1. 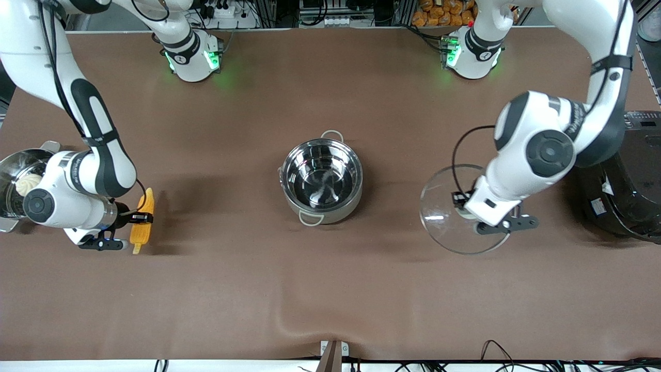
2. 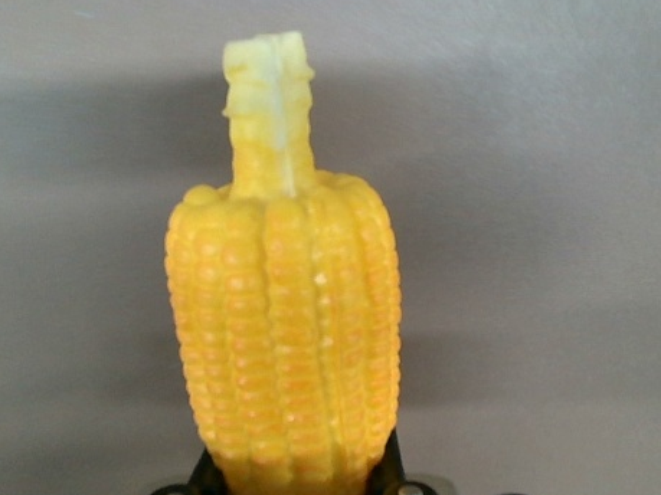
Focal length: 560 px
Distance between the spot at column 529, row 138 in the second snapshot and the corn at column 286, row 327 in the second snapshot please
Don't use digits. one hundred five millimetres
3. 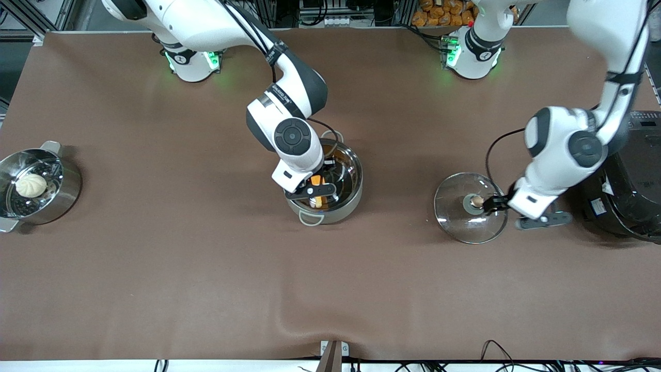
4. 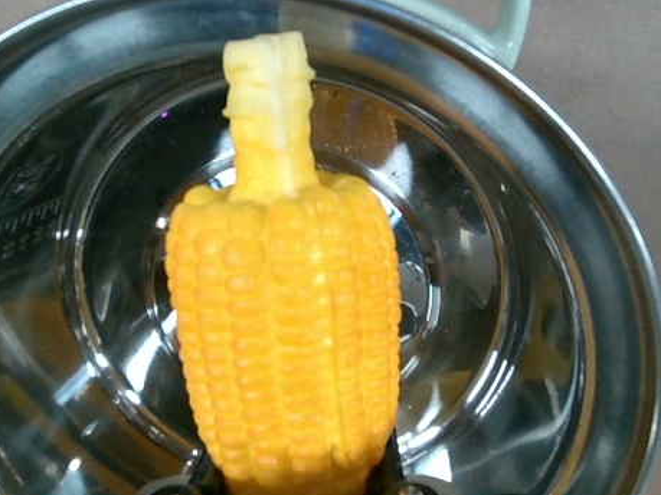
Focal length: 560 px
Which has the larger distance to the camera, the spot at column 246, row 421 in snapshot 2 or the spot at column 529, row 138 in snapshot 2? the spot at column 529, row 138 in snapshot 2
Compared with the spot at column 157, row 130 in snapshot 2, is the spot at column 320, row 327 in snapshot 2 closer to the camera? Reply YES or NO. YES
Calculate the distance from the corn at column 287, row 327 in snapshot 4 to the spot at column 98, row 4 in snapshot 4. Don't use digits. eighty-three millimetres
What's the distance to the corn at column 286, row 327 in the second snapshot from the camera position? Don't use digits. one hundred eleven millimetres
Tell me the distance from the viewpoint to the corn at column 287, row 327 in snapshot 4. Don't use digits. one hundred fourteen millimetres
